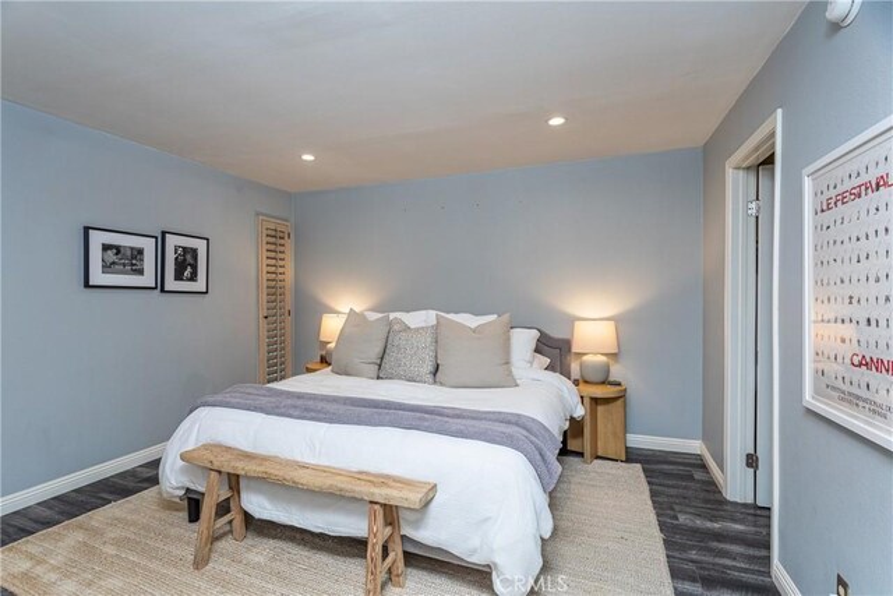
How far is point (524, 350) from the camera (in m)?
3.346
